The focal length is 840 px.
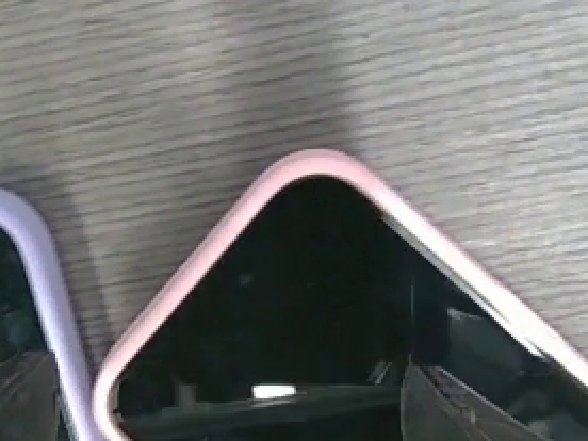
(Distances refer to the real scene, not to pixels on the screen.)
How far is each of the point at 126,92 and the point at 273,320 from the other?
0.052 m

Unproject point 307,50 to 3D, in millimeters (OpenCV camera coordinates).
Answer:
(2, -31, 158)

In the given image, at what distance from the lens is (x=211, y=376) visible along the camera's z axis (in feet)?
0.532

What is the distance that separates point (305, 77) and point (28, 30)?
0.052 metres

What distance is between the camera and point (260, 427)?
6.51 inches

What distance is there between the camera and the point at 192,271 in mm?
156

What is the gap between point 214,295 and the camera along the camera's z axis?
158 millimetres

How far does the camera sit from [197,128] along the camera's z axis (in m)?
0.161

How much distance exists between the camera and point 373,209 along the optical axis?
154 millimetres

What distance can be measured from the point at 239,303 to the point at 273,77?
0.043 meters

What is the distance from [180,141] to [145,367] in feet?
0.146

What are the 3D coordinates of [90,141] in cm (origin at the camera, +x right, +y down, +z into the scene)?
(-4.0, -1.5, 16.1)

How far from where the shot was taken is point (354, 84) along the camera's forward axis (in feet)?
0.523

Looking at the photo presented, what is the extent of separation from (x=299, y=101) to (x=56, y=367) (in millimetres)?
68

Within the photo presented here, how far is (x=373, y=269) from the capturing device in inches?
6.17

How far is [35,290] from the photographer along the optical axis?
6.14 inches

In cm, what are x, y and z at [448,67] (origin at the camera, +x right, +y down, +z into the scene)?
(2.8, -2.8, 15.9)

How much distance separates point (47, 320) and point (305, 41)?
0.236 ft
